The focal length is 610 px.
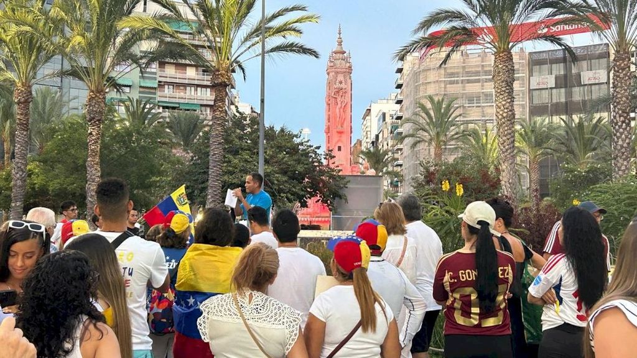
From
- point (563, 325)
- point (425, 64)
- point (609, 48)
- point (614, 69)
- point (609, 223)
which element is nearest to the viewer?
point (563, 325)

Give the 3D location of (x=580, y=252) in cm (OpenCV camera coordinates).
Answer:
(163, 46, 379)

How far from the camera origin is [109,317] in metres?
2.75

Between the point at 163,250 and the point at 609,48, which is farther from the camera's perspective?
the point at 609,48

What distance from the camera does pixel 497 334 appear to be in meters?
4.05

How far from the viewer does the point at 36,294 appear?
7.13ft

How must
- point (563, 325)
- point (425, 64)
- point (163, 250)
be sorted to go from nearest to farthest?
point (563, 325) → point (163, 250) → point (425, 64)

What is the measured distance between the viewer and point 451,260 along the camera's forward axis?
13.3 feet

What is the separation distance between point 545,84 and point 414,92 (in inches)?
525

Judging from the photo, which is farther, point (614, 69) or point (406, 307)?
point (614, 69)

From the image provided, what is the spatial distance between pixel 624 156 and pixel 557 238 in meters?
15.5

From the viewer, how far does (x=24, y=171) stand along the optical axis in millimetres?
23422

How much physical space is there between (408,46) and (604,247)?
52.5 feet

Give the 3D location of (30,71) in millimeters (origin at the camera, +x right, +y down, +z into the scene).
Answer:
(-10367, -3858, 21969)

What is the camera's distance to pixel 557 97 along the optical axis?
59.4m

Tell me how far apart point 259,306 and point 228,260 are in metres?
1.09

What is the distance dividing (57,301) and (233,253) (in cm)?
214

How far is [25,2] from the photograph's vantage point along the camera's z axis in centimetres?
1917

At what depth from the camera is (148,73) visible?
71562 mm

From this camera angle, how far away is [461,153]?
180 feet

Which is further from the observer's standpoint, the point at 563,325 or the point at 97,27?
the point at 97,27

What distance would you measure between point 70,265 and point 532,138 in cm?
4331

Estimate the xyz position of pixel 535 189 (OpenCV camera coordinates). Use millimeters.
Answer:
(12733, 601, 35781)
